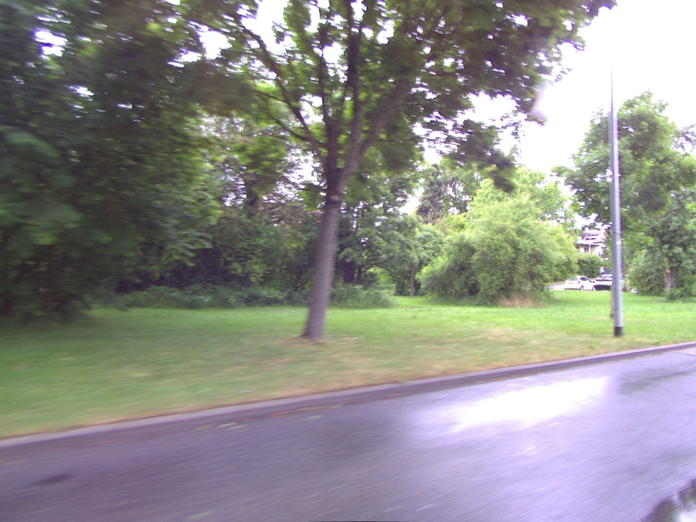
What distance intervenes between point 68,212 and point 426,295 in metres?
21.4

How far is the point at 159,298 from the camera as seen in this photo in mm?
17298

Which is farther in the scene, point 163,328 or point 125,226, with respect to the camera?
point 125,226

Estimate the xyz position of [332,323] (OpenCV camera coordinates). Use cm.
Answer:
(-39, 150, 1073)

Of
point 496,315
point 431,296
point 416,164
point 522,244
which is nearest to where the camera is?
point 416,164

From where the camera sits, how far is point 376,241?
715 inches

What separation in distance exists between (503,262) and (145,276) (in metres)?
17.0

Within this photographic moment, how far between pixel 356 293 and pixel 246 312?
559 cm

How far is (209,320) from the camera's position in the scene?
11028 millimetres

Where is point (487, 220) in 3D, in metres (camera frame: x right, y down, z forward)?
(7.06, -1.97, 21.44)

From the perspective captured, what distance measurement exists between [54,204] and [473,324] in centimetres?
913

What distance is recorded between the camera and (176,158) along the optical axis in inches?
416

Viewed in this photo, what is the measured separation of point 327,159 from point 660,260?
24260 millimetres

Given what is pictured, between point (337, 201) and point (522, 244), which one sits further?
point (522, 244)

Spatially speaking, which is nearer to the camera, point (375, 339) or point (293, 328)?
point (375, 339)

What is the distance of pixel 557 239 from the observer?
25618 millimetres

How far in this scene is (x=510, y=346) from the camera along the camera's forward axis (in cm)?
731

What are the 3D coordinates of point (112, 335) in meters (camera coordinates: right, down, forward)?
(-4.39, 1.33, 8.14)

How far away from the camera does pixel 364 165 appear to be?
9.98 meters

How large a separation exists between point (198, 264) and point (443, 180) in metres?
40.6

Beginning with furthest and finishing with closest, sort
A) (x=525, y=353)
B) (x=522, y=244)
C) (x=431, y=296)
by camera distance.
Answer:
1. (x=431, y=296)
2. (x=522, y=244)
3. (x=525, y=353)

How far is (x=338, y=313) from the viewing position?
13588mm

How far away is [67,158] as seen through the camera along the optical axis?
839 centimetres
